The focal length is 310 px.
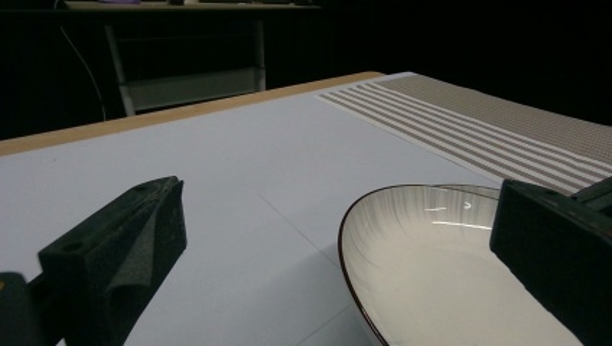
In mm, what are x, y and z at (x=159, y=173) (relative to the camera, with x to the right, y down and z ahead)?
(-150, 0, 319)

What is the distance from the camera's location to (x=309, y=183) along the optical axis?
0.317m

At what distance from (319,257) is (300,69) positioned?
1.650 m

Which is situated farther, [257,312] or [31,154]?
[31,154]

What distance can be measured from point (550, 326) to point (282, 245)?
0.180 m

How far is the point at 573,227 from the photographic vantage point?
64 millimetres

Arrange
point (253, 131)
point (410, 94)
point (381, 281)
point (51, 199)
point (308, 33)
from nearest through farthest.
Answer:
point (381, 281) < point (51, 199) < point (253, 131) < point (410, 94) < point (308, 33)

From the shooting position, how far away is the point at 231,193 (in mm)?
297

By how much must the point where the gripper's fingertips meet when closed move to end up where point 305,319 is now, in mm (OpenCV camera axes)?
(-10, 82, 78)

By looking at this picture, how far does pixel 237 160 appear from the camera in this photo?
0.349 metres

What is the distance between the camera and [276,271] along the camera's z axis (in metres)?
0.221

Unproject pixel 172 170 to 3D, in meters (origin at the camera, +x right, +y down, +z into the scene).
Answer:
(-0.139, -0.003, 0.326)

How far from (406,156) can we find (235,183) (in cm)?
20.1

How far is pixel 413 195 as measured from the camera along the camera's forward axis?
0.780 ft

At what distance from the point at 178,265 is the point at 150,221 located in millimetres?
166

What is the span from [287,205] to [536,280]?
0.731ft

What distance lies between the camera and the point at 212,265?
0.730ft

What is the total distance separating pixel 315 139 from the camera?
403mm

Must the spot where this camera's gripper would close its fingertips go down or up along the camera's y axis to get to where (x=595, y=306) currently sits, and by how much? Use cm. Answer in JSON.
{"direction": "down", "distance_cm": 1.9}

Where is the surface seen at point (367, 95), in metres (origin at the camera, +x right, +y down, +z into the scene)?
(0.106, -0.135, 0.544)

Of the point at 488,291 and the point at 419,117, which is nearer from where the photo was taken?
the point at 488,291

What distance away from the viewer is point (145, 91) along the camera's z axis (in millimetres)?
1563

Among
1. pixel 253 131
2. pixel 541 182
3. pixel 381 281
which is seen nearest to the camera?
pixel 381 281

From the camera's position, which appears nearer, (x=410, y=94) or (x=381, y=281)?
(x=381, y=281)

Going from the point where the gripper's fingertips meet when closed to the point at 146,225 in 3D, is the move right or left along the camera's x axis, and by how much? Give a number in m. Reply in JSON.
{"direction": "left", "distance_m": 0.046}

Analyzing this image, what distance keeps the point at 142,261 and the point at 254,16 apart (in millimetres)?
1299

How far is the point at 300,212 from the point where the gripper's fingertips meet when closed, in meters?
0.167
